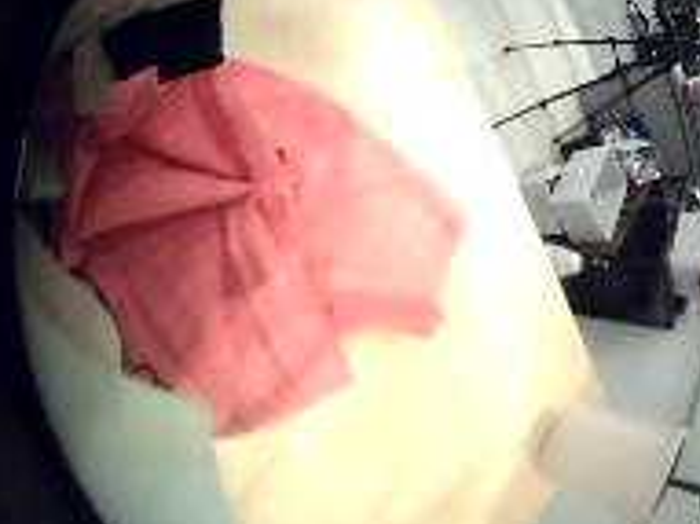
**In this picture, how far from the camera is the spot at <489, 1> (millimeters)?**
Approximately 1062 millimeters.

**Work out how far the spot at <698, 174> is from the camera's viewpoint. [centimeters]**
Approximately 64.1 centimeters.

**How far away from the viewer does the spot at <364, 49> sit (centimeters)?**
Approximately 24.2 centimeters.

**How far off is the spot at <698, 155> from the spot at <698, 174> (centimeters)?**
Approximately 13.2 centimeters.

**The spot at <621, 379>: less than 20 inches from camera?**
No.

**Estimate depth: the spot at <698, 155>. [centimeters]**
Approximately 59.7 centimeters.

